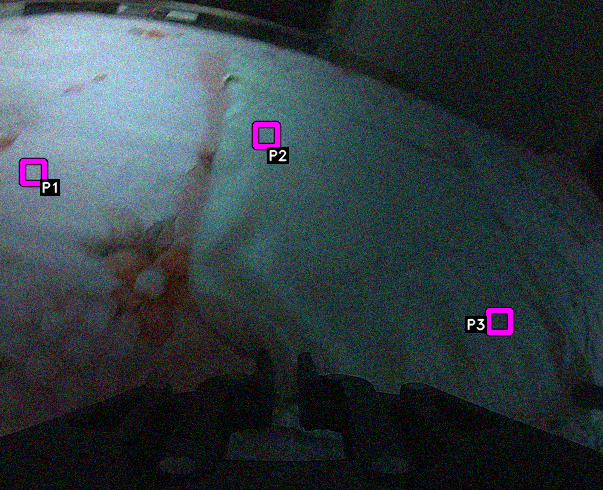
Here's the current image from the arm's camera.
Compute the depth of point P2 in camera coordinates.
roughly 13.2 in
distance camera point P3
roughly 10.2 in
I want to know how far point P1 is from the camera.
roughly 7.7 in
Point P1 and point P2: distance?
roughly 8.3 in
